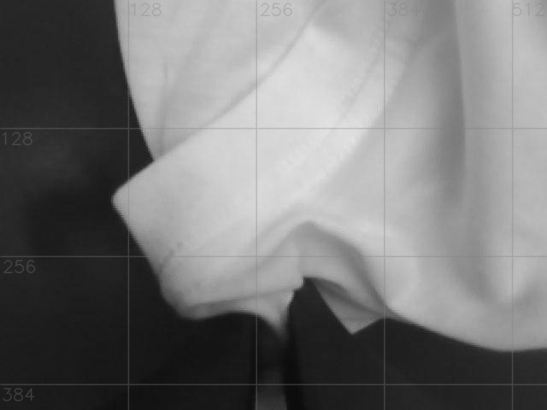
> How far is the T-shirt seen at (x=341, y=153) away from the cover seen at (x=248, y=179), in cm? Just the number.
2.5
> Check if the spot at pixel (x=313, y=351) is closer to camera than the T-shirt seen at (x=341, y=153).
Yes
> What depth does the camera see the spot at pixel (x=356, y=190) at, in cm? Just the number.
11.2
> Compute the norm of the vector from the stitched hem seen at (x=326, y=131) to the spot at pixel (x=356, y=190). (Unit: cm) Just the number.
1.8
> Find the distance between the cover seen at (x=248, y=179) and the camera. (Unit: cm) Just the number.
10.5
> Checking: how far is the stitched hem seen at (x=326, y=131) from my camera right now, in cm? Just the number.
10.9
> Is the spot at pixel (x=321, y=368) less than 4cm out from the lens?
No
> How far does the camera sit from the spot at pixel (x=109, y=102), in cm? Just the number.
10.2
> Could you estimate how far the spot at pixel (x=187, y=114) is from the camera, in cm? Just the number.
10.3
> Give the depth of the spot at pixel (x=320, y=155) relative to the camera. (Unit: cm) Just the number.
10.9
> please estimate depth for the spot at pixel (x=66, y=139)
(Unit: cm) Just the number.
10.4
